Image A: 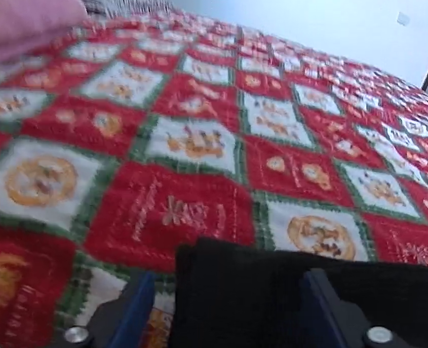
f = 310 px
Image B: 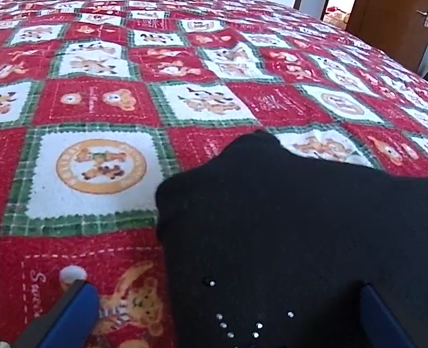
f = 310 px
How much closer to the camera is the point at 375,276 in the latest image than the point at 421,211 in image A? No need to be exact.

7 in.

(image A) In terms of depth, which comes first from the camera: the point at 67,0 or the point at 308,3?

The point at 67,0.

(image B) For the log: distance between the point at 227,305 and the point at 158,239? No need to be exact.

About 2 in.

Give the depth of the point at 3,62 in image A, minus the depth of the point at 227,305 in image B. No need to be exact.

10 in.

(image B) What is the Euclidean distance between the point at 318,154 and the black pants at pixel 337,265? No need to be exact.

About 6 in.

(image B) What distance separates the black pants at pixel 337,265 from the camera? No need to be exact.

About 4 in.

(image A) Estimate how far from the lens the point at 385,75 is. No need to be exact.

About 53 in.

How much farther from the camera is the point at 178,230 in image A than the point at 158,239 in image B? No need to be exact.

2 in.

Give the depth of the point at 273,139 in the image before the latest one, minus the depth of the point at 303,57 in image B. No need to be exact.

-6 in.

